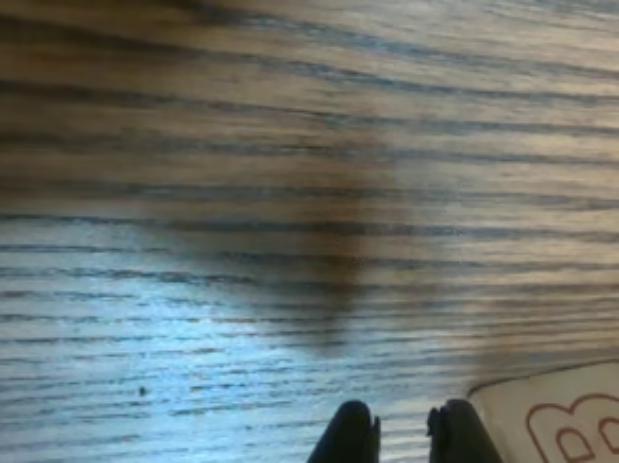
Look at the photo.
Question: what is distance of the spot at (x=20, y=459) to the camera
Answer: ~10.7 cm

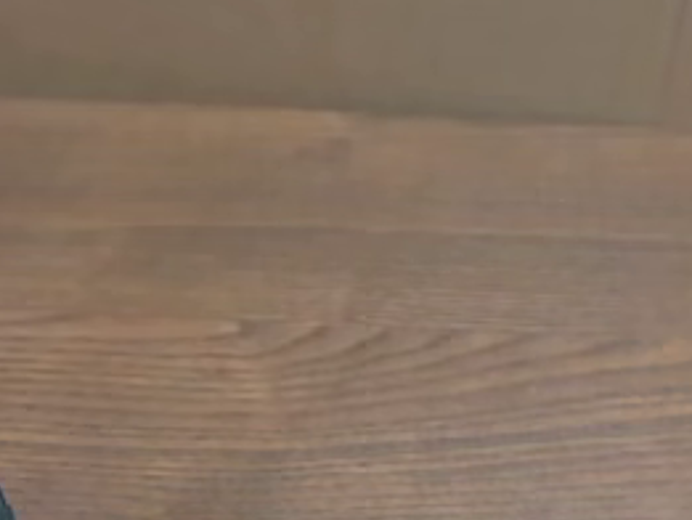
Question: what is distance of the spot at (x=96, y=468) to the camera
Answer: ~33.3 cm

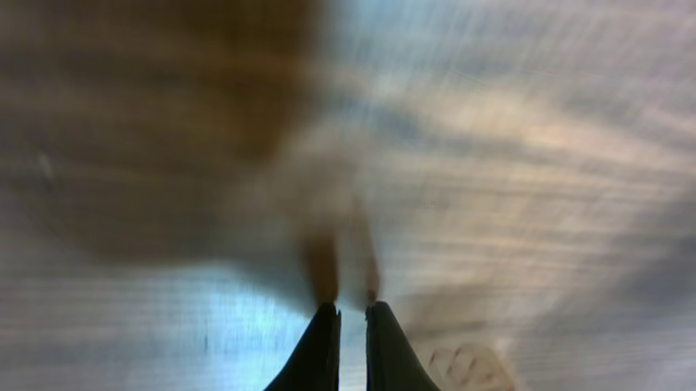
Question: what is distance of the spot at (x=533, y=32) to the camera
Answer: ~7.3 cm

